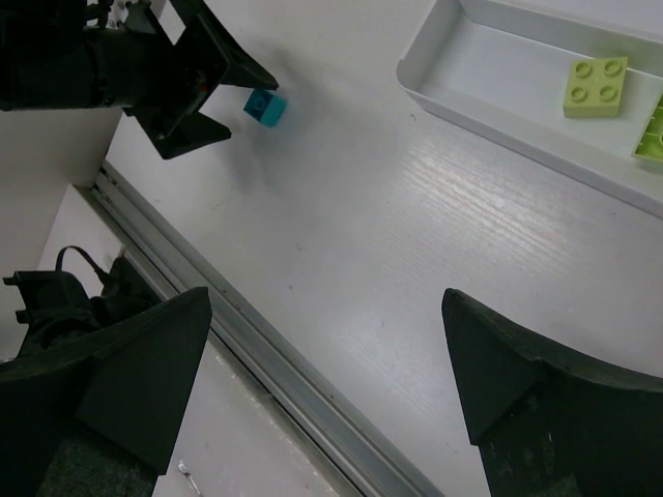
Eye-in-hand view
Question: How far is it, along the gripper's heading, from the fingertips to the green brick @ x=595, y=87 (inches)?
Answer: The gripper's remaining advance to be level with the green brick @ x=595, y=87 is 6.3 in.

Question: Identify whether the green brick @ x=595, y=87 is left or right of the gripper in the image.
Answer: To line up with the green brick @ x=595, y=87, the gripper must shift right.

